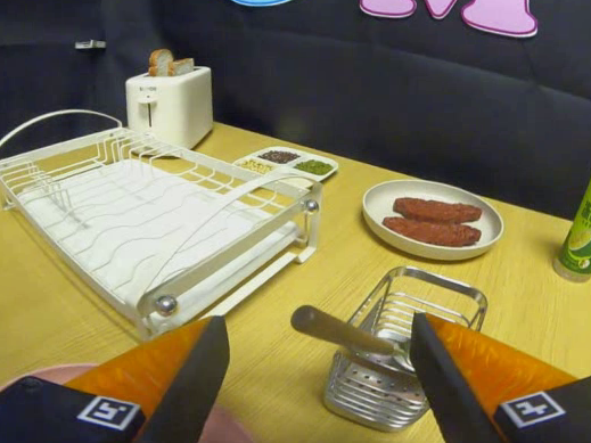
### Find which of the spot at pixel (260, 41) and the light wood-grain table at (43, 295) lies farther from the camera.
The spot at pixel (260, 41) is further away.

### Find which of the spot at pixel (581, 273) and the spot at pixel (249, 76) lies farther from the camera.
The spot at pixel (249, 76) is further away.

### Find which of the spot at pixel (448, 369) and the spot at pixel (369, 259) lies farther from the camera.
The spot at pixel (369, 259) is further away.

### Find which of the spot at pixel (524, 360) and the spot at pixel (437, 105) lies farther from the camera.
The spot at pixel (437, 105) is further away.

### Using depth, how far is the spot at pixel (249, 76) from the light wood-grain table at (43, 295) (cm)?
Straight line: 68.7 cm.

